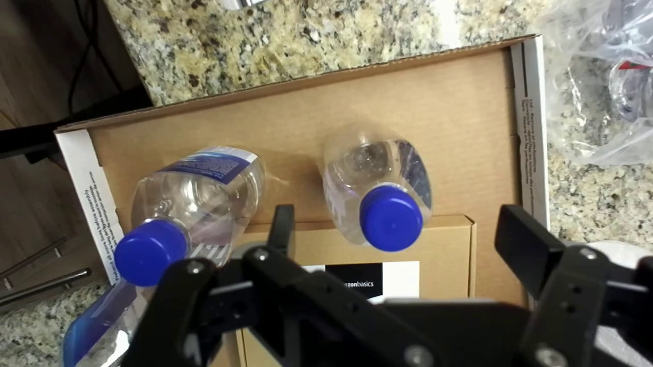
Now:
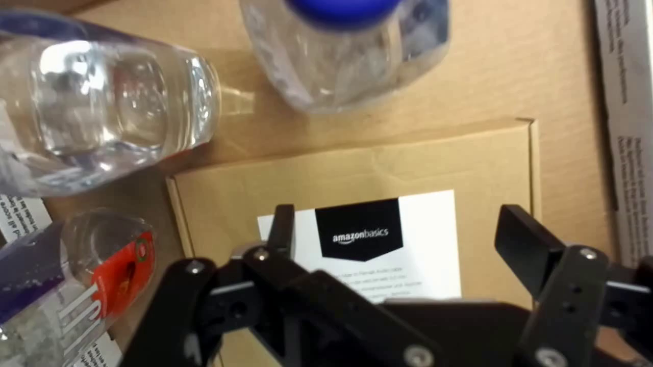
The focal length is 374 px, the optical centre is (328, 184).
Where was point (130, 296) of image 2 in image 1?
hidden
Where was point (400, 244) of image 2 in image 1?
[380, 293]
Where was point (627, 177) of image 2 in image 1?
hidden
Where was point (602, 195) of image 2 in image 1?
hidden
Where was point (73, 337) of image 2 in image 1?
hidden
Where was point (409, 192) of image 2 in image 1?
[389, 260]
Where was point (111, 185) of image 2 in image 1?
hidden
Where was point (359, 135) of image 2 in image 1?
hidden
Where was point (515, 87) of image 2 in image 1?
[466, 195]
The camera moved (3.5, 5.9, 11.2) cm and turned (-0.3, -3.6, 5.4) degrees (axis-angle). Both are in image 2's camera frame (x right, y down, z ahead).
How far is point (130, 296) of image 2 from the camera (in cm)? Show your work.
In image 1: hidden, so can't triangulate
Depth ≈ 24.4 cm
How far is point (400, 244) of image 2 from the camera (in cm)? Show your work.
In image 1: (380, 293)
Lens distortion: small
Without the rotation = (380, 293) rotated by (0.3, 3.6, -5.4) degrees = (414, 286)
Disparity in y = 286 - 244 = 42 px
Pixels from centre = 286 - 184 = 102 px
Depth = (focal length · move down - pixels from centre · move ahead) / disparity = (374 · 5.9 - 102 · 11.2) / 42 = (2206.6 - 1142.4) / 42 = 1064.2 / 42 = 25.3 cm
